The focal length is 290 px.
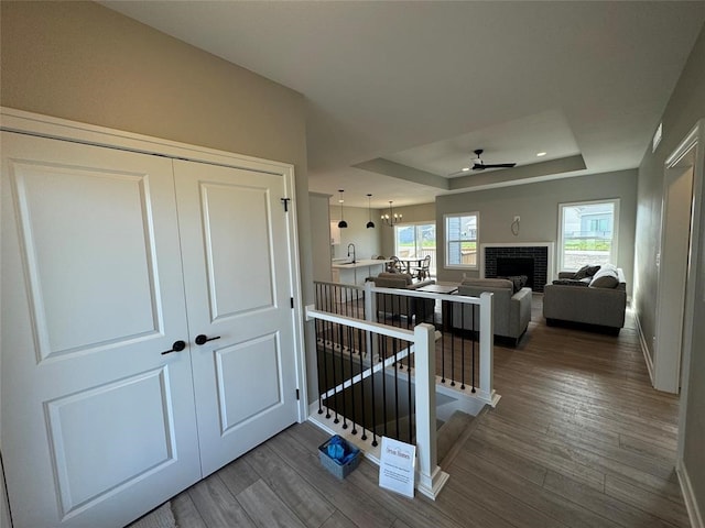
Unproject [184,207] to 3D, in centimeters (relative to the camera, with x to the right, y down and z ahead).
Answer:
(-102, -35, 174)

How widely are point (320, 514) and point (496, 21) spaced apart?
9.74 feet

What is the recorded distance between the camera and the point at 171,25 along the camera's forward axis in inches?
63.4

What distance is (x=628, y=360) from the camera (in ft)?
10.9

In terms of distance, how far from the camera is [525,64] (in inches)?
80.4

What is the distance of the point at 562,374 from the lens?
3.06 meters

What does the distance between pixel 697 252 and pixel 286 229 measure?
2532mm

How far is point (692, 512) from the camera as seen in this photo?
149cm

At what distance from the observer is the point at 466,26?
5.48 feet

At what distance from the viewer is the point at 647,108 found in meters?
2.79

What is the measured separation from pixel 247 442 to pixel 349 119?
9.78ft

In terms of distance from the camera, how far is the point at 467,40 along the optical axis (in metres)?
1.78

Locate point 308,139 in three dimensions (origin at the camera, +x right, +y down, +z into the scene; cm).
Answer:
(-52, -150, 341)

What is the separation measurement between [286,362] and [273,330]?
1.01 feet

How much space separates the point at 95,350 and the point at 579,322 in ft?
18.2

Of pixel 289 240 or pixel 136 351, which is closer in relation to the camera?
pixel 136 351

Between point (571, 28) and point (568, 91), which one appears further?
point (568, 91)

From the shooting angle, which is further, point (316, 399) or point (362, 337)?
point (362, 337)

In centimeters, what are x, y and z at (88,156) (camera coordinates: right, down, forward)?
(-130, -53, 141)

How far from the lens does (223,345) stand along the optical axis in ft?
6.34

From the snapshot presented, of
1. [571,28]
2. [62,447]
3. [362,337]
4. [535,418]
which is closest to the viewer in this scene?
[62,447]

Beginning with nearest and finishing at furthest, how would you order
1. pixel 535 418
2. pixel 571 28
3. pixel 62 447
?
pixel 62 447 → pixel 571 28 → pixel 535 418

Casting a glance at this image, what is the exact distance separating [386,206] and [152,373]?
10.2 m
